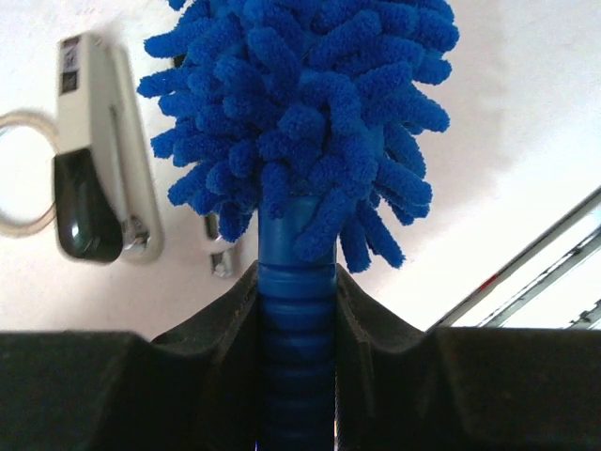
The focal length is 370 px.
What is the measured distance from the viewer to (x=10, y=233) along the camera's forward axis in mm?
275

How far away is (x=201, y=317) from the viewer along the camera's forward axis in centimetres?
9.0

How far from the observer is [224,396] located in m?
0.06

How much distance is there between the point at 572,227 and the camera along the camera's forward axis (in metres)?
0.21

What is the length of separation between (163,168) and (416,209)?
0.645 feet

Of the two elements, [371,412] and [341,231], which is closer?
[371,412]

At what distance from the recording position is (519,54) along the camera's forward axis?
0.21 metres

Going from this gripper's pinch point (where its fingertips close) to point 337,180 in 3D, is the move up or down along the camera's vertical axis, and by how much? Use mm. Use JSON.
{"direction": "up", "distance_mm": 30}

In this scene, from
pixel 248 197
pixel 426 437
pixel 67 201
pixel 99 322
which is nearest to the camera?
pixel 426 437

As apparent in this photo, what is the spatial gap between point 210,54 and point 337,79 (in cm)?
3.5

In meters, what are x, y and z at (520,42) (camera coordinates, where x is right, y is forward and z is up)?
(0.125, 0.207, 0.104)

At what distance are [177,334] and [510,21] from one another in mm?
240

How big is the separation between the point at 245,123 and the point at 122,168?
0.17 m

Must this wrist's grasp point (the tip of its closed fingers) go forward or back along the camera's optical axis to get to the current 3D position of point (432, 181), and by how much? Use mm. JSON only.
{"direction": "forward", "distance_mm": 70}

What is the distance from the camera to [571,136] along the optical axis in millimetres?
204

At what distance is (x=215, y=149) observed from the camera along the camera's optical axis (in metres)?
0.10

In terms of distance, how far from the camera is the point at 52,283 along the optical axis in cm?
27.7

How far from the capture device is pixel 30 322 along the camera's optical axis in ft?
0.93

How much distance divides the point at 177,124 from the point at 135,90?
180 mm

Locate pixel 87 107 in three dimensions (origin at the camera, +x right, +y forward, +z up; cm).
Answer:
(-12.6, 21.7, 7.0)

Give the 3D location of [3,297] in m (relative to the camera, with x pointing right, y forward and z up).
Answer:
(-0.234, 0.287, -0.057)

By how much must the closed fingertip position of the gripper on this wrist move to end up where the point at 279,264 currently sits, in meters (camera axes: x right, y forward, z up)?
(-0.004, -0.042, 0.006)

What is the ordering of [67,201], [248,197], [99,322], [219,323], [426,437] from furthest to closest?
1. [99,322]
2. [67,201]
3. [248,197]
4. [219,323]
5. [426,437]

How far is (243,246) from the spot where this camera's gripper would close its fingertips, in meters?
0.10

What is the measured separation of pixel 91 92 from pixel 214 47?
0.17 meters

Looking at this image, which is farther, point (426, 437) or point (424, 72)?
point (424, 72)
